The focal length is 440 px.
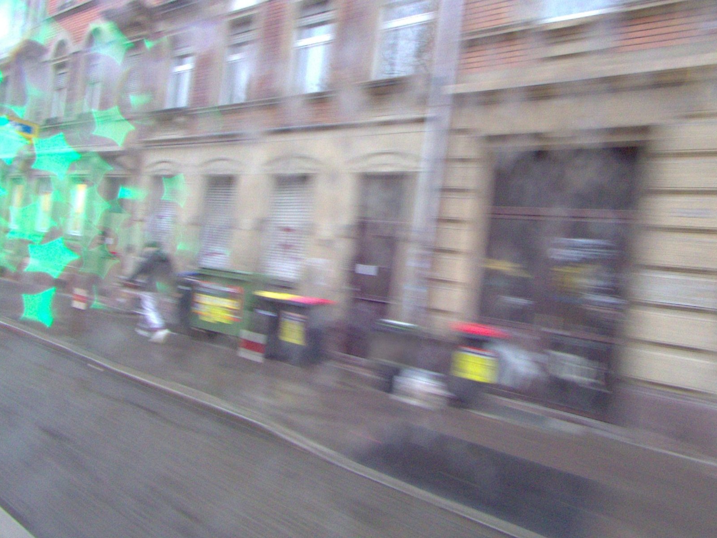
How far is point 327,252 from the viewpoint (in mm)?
7759

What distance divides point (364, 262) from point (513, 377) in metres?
2.97

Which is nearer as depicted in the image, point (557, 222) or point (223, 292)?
point (557, 222)

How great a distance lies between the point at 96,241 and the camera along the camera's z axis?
12027 millimetres

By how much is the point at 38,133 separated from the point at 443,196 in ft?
35.1

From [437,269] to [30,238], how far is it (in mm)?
10710

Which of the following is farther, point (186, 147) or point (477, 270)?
point (186, 147)

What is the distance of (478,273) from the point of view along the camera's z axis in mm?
6623

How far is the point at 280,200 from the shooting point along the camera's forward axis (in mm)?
8685

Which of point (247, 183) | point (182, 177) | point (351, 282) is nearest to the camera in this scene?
point (351, 282)

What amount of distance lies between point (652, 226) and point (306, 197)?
5.51 meters

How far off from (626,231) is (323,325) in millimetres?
4559

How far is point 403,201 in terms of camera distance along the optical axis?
869 cm

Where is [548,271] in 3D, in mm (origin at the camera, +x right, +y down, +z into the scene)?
(2667, 42, 6100)

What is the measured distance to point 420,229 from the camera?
6.75 m

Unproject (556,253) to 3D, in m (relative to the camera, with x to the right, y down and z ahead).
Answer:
(2.79, -0.22, 6.10)

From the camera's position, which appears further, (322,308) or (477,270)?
(322,308)

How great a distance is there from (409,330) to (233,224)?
15.4 ft

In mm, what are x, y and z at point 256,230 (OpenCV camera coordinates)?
(-1982, -713, 8710)

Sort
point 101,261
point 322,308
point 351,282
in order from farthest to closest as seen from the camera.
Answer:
point 101,261 → point 351,282 → point 322,308

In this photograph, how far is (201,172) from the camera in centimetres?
981

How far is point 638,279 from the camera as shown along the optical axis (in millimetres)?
5479

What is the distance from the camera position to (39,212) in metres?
14.2
